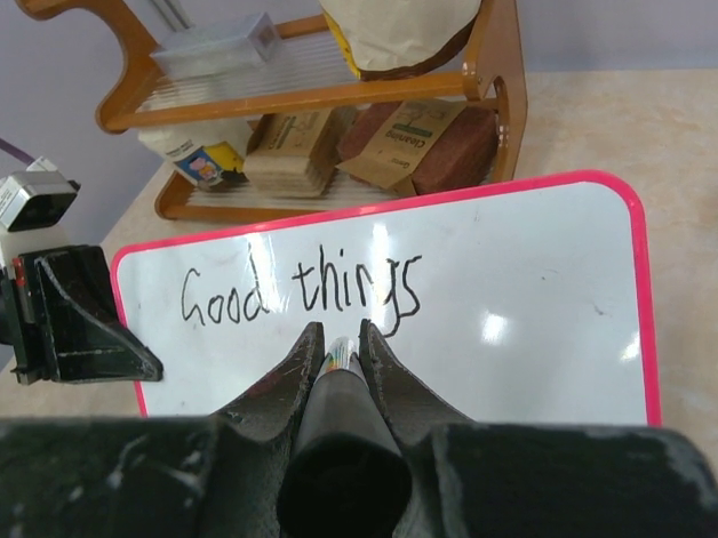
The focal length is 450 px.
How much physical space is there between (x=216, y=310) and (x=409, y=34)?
0.248 meters

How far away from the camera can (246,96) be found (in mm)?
476

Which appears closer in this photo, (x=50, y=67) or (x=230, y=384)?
(x=230, y=384)

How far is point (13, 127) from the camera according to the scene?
64.0 cm

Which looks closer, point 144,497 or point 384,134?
point 144,497

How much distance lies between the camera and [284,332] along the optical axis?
29.1 cm

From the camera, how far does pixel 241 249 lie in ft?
0.967

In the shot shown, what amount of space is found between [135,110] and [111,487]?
636 millimetres

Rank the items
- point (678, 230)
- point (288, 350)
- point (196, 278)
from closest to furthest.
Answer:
point (288, 350) < point (196, 278) < point (678, 230)

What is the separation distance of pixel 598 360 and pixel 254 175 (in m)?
0.450

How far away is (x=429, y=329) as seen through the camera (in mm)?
251

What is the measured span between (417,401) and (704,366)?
0.339m

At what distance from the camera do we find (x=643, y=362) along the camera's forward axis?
0.692ft

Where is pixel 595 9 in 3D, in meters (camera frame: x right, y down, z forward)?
(0.251, -0.275, 0.472)

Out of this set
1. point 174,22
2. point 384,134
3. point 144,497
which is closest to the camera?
point 144,497

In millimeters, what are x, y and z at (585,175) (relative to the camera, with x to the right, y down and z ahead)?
(107, -44, 211)

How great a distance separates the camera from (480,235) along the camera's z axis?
0.233 m

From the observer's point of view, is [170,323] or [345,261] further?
[170,323]

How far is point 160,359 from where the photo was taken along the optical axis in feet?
1.114

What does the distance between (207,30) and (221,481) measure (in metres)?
0.575

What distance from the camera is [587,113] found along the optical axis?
0.481 metres

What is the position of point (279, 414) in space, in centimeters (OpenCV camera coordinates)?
(-1.4, 2.5, 7.8)

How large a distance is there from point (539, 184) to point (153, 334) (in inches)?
11.31
